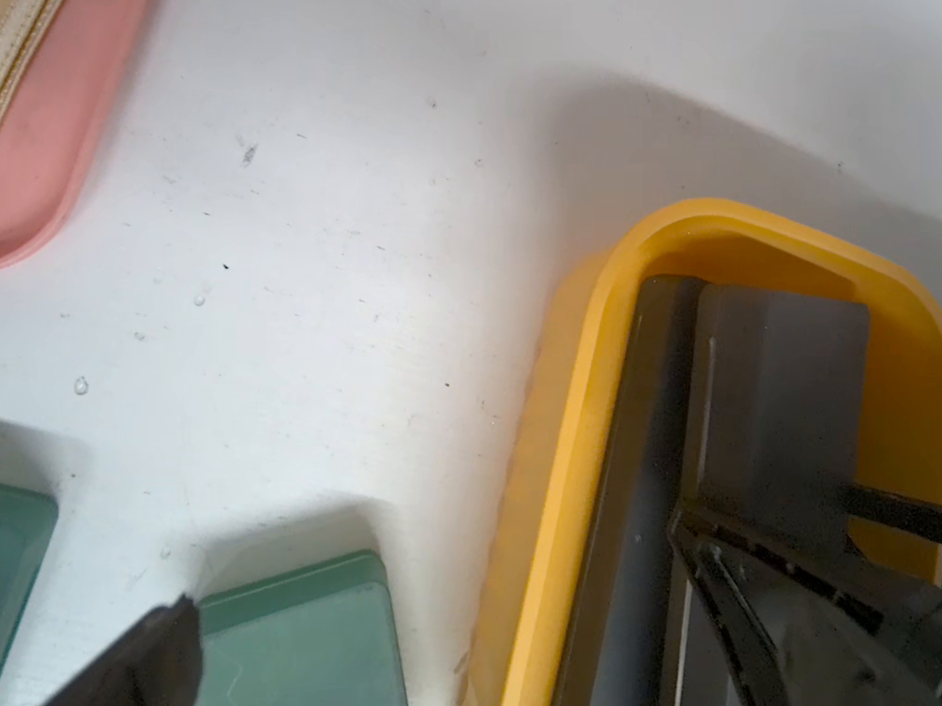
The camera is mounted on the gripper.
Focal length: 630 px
* **gripper-frame in-plane TCP move to the pink tray at column 18, row 198:** 155 millimeters to the left / 17 millimeters up
* **gripper-frame in-plane TCP move to the yellow tub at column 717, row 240:** 78 millimeters to the right / 1 millimeter up
* **the pink tray at column 18, row 198 depth along approach from the fingertips:** 131 millimeters
* **axial distance tip to the yellow tub:** 136 millimeters
